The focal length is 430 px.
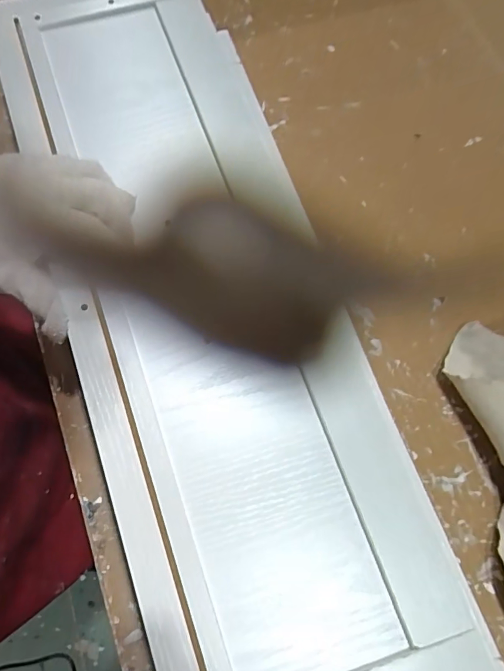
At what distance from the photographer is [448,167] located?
0.463 meters

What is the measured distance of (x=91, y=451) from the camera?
0.323 metres

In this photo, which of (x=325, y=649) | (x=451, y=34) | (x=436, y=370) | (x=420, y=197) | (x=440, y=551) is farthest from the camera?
(x=451, y=34)

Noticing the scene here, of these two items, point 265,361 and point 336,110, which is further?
point 336,110

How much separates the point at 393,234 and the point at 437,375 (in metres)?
0.135

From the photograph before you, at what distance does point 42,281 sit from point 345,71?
39.3 cm

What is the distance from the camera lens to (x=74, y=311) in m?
0.283

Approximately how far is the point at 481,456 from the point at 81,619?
0.994 meters

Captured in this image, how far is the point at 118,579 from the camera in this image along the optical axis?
0.296m

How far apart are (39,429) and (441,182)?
44.5 centimetres

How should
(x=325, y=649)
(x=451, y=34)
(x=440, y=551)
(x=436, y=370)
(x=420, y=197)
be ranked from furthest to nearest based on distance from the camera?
1. (x=451, y=34)
2. (x=420, y=197)
3. (x=436, y=370)
4. (x=440, y=551)
5. (x=325, y=649)

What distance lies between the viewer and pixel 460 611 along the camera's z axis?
0.252m

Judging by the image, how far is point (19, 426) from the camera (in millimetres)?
319

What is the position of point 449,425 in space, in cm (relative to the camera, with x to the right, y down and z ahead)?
(15.7, 7.8, 37.2)

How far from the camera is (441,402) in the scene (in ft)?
1.238

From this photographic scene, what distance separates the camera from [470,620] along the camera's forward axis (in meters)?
0.250

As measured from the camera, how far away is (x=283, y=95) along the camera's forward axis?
1.526 feet

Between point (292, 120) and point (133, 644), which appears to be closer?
point (133, 644)

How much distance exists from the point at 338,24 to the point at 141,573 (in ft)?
1.870

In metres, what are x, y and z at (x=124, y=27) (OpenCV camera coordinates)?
(-0.112, -0.260, 0.383)

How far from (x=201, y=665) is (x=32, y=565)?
0.272 m

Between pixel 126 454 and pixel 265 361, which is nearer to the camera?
pixel 126 454

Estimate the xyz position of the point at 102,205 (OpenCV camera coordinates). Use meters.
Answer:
(-0.096, -0.080, 0.269)
